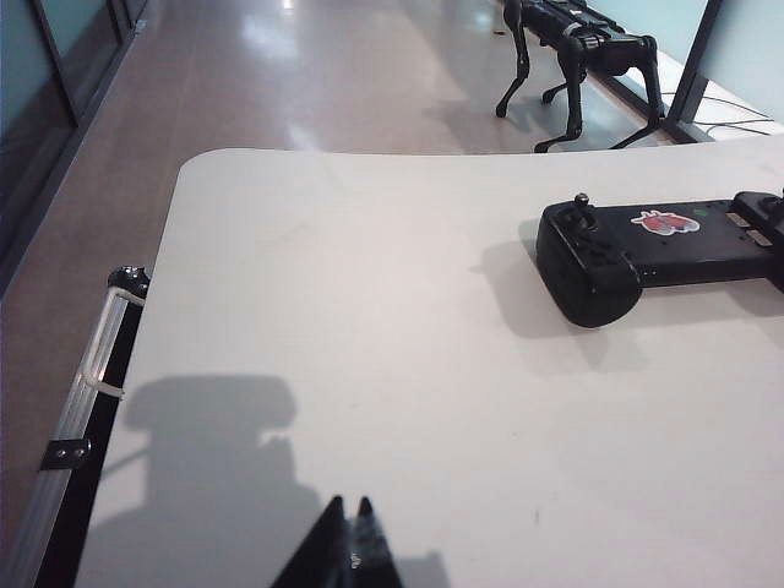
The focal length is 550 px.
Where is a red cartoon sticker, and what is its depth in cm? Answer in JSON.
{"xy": [663, 223], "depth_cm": 42.6}
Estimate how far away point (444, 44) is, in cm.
299.3
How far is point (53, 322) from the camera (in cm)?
128.8
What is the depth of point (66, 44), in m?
1.975
